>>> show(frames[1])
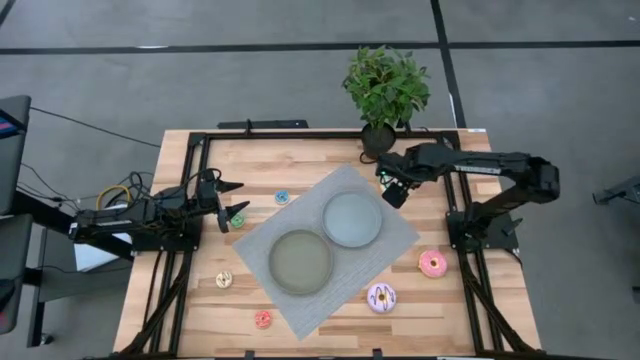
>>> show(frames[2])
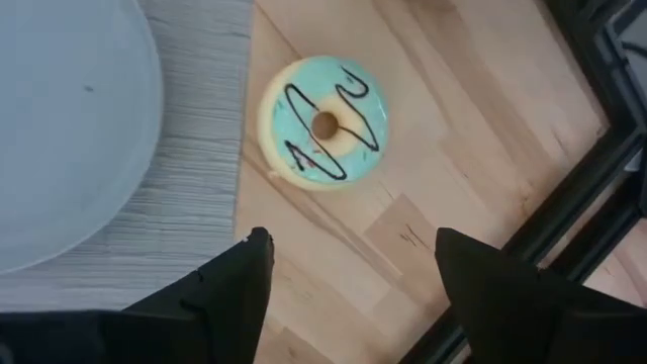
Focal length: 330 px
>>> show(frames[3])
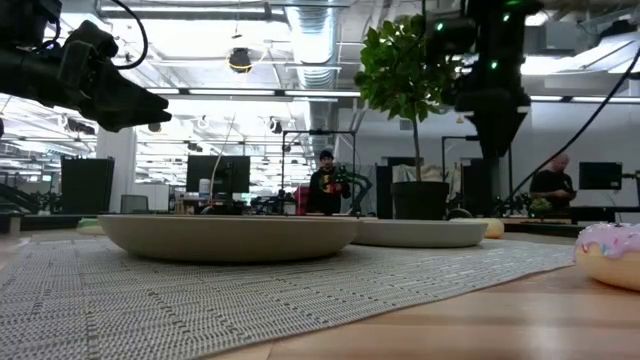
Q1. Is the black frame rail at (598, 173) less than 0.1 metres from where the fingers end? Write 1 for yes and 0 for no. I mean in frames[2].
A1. 0

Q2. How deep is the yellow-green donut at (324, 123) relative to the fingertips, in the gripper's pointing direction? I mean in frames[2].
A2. ~0.103 metres

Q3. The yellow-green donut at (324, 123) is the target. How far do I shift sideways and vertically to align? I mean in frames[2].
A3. 0.011 metres left, 0.019 metres up

